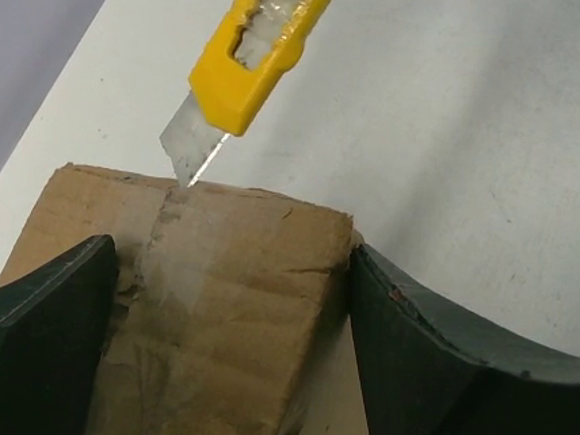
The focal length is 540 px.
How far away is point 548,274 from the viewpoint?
0.306 meters

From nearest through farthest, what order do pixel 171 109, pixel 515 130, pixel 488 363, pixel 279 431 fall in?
1. pixel 488 363
2. pixel 279 431
3. pixel 515 130
4. pixel 171 109

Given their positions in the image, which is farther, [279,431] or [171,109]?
[171,109]

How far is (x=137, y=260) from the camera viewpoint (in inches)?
5.43

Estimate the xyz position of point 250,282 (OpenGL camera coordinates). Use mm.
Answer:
(-9, -15, -124)

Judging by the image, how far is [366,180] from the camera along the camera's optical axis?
35.3 centimetres

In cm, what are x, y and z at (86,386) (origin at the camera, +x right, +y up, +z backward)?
(-4.7, -3.9, -12.1)

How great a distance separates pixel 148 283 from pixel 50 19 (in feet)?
1.478

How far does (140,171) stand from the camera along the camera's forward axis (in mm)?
412

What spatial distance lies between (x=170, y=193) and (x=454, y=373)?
9.2 cm

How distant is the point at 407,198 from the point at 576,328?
115 mm

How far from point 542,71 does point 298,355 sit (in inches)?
11.85

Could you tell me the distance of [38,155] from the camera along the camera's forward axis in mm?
452

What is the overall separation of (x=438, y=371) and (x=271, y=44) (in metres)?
0.073

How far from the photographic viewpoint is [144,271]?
0.136m

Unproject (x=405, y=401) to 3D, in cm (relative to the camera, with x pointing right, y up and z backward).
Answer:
(2.0, -3.1, -9.4)

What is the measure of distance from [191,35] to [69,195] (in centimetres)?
32.2

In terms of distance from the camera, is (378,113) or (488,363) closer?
(488,363)

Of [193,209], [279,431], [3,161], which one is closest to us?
[279,431]

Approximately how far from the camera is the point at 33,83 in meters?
0.492

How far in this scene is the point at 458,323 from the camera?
0.302 ft

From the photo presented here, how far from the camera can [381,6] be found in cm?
39.3

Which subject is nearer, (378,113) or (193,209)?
(193,209)
